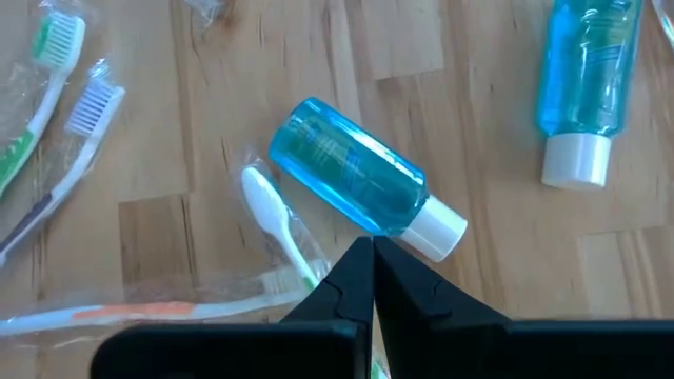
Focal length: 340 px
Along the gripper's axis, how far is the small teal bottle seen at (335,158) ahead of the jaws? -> 45 mm
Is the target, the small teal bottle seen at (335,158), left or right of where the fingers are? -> Left
